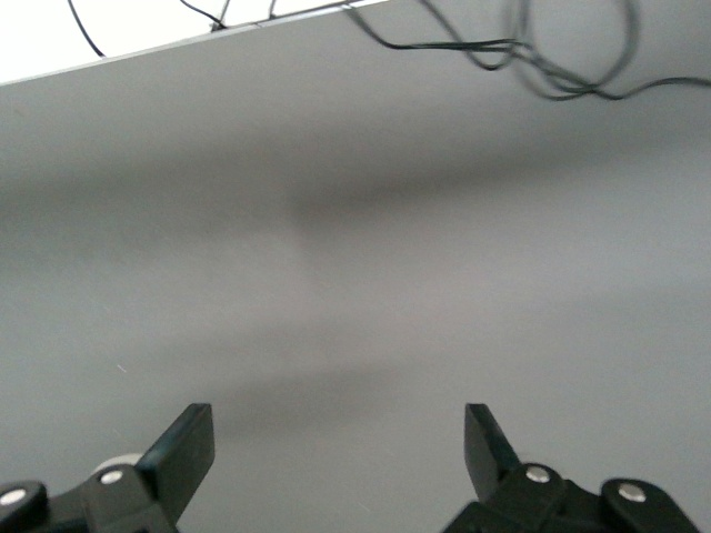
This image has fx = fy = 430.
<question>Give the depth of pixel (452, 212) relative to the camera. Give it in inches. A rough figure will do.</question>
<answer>17 in</answer>
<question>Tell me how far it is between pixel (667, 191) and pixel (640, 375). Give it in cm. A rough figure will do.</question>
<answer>19 cm</answer>
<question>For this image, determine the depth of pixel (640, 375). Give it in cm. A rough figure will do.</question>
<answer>44 cm</answer>
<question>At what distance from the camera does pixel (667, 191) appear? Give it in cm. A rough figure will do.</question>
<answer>43 cm</answer>
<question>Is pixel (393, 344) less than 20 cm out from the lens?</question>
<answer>no</answer>
